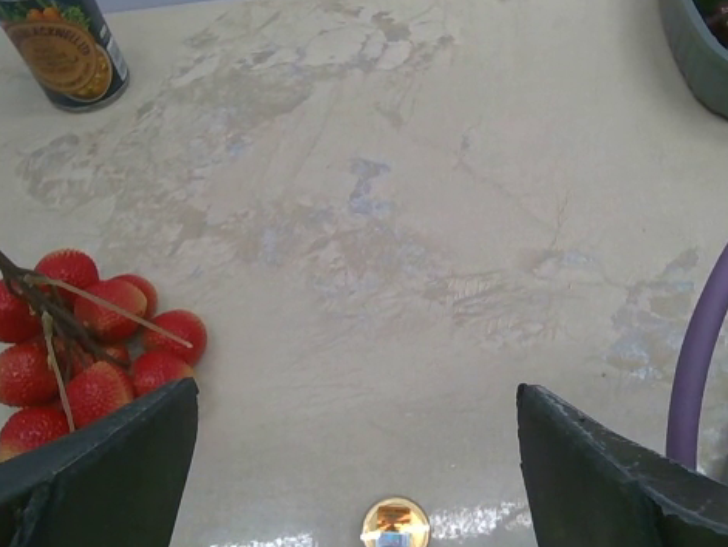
how far between the point at (36, 465) and the point at (107, 504)
In centimeters, please.
=> 1.4 cm
Out of the point at (36, 465) and the point at (566, 34), which one is the farther away?
=> The point at (566, 34)
Need depth of the point at (637, 197) from the camera. In centimeters, please.
=> 45.0 cm
